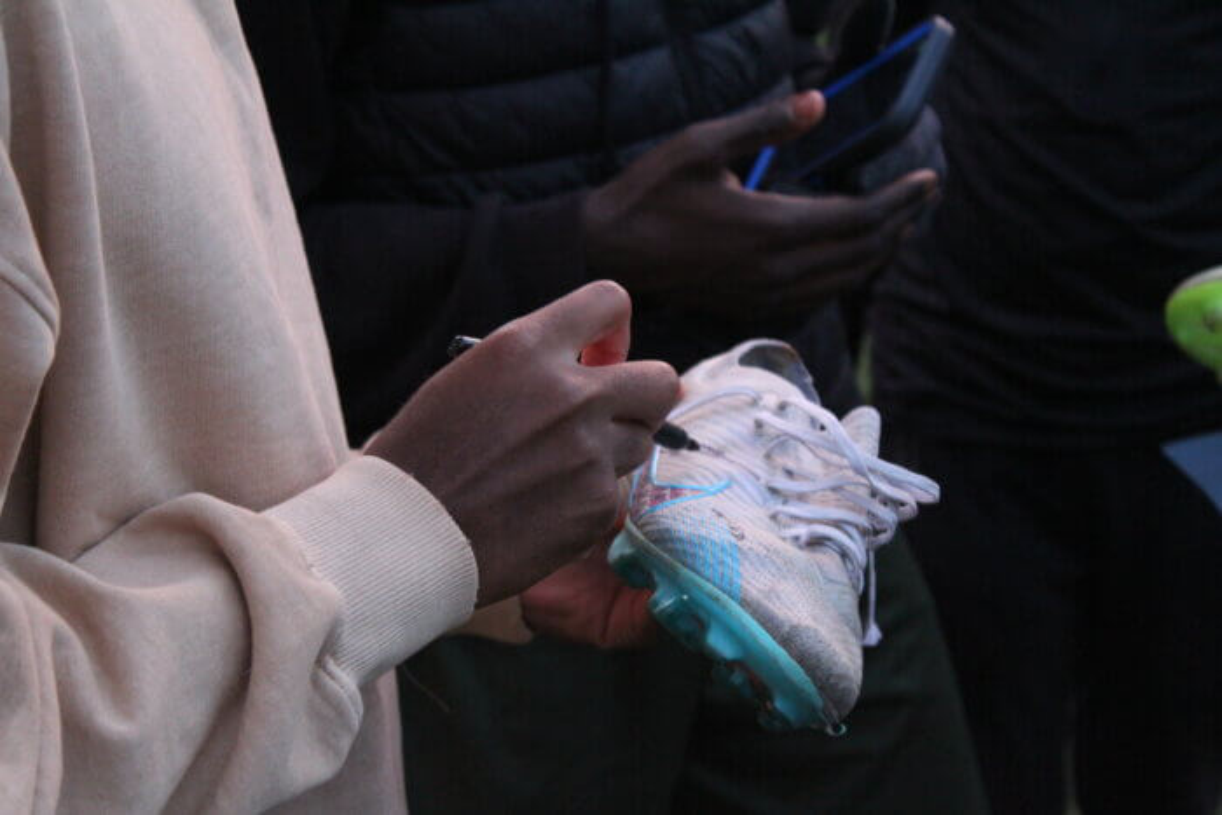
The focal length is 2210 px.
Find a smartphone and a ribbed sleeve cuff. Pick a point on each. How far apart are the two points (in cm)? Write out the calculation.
Smartphone: at (863, 110), depth ≈ 146.5 cm
Ribbed sleeve cuff: at (383, 562), depth ≈ 91.2 cm
Offset across the image ≈ 36.9 cm
Depth offset = 146.5 − 91.2 = 55.3 cm
Distance = √(offset across the image² + depth offset²) = √(36.9² + 55.3²) = 66.5 cm
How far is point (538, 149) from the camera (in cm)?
131.8
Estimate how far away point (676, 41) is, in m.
1.340
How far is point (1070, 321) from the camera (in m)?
1.745
